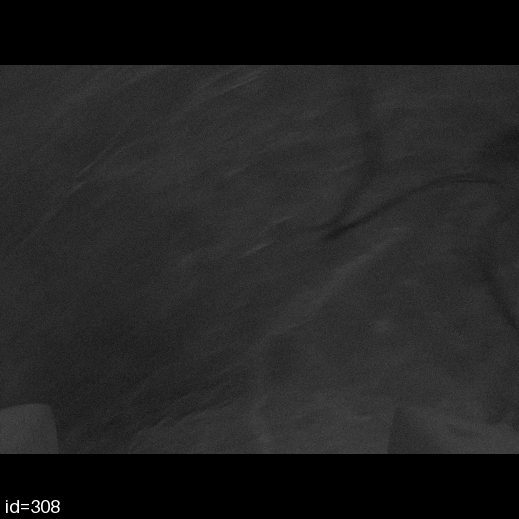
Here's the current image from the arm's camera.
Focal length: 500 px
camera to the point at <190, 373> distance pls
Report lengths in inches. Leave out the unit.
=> 6.9
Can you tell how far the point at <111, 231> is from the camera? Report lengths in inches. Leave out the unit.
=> 7.0
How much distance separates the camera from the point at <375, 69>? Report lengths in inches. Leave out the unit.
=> 8.4
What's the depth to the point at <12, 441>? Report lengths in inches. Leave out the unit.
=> 2.9
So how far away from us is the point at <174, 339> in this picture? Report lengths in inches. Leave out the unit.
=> 6.9
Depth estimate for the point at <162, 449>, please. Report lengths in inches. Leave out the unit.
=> 6.7
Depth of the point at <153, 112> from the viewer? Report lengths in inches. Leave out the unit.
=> 7.4
